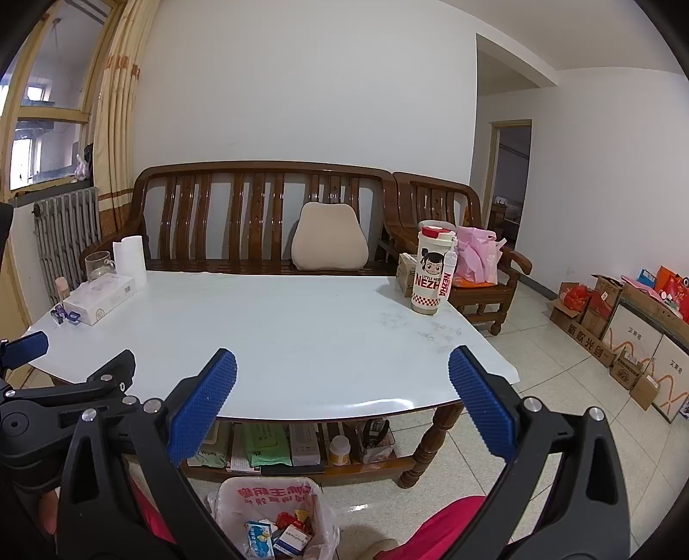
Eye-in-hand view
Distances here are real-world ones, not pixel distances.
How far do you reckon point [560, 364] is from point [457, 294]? 0.89 m
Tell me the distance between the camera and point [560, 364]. 1.15 m
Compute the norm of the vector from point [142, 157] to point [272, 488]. 1.85 m
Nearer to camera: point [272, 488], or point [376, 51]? Point [272, 488]
